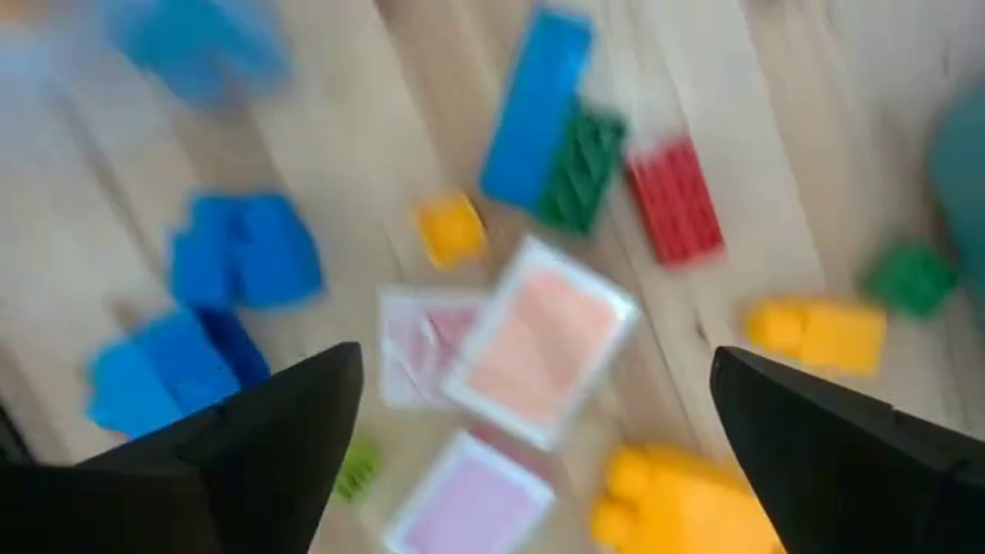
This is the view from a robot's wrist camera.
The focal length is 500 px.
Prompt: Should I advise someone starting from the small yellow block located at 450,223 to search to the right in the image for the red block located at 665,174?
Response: yes

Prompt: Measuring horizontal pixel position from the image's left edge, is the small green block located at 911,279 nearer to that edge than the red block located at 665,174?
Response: no

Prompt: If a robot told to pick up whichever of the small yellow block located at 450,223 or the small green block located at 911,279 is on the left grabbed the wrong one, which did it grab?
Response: the small green block

